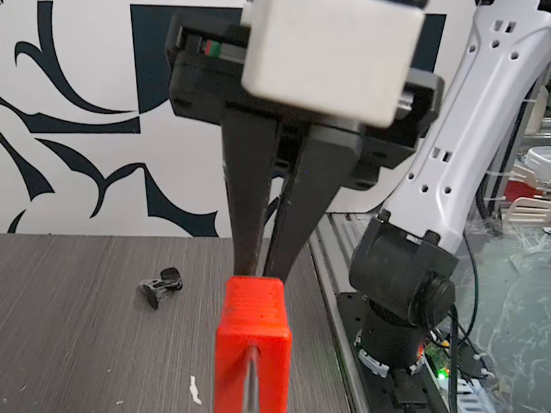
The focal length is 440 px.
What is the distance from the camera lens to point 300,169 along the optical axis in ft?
0.53

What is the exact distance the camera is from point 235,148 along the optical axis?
0.527 ft

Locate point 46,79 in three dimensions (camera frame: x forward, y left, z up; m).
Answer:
(0.623, 0.327, 0.166)

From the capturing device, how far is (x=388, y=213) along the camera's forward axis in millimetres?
412

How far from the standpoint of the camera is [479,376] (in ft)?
1.53

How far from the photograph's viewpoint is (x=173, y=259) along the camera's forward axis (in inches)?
24.23

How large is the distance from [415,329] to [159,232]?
0.46 m

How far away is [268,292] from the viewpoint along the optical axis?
0.14 m

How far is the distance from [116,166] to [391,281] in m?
0.47

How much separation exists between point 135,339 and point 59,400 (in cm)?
10.1

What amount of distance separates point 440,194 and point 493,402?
0.20 meters

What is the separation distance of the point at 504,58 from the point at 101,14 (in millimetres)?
485

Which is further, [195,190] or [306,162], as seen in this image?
[195,190]

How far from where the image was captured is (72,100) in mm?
638

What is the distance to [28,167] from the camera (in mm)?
671

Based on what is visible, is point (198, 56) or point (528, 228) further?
point (528, 228)

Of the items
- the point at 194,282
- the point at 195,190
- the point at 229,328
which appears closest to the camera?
the point at 229,328

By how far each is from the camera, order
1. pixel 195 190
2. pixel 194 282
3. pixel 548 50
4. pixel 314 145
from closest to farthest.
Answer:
pixel 314 145, pixel 548 50, pixel 194 282, pixel 195 190

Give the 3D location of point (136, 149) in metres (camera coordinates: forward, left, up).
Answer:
(0.678, 0.216, 0.080)

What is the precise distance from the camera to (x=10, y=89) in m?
0.62

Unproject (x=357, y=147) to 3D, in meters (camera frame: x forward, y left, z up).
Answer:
(0.163, -0.028, 0.019)

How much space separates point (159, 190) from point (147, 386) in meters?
0.35

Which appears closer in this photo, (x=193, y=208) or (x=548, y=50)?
(x=548, y=50)
